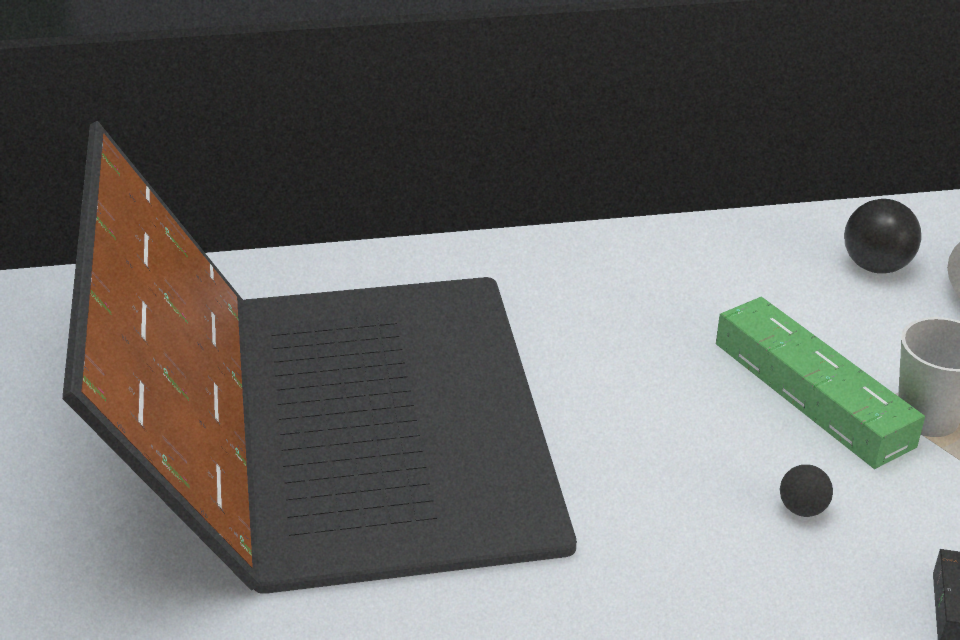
Does the cup at <930, 380> fall at a range of less than 2 meters from the camera? True or false?
true
Distance of the box at <820, 382> from the lens?
roughly 1.165 meters
I'm wondering how far the laptop at <305, 406> is from the surface at <363, 453>.
roughly 0.077 meters
